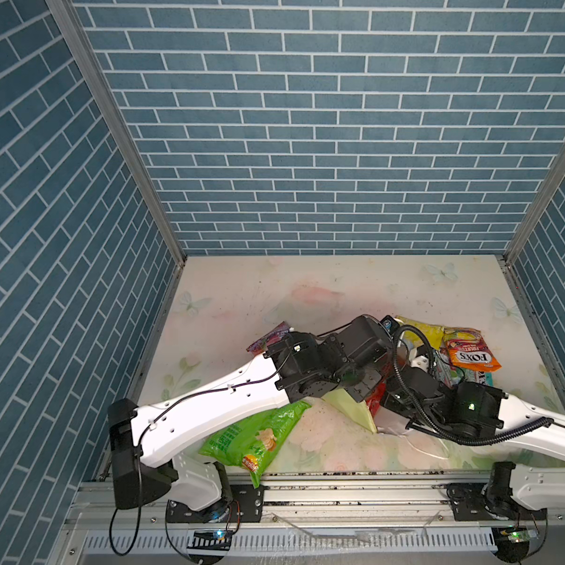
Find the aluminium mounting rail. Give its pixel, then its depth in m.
(305, 522), 0.734 m
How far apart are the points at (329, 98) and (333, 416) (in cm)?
79.6
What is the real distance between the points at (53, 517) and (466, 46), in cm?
132.5
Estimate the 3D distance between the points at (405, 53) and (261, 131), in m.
0.397
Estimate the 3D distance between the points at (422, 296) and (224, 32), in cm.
87.6
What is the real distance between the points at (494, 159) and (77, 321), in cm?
113.8
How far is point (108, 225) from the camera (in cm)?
87.7
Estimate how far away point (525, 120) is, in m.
0.908
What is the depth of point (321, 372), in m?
0.442
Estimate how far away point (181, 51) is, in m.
0.784
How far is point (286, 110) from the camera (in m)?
0.881
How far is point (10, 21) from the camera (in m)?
0.617
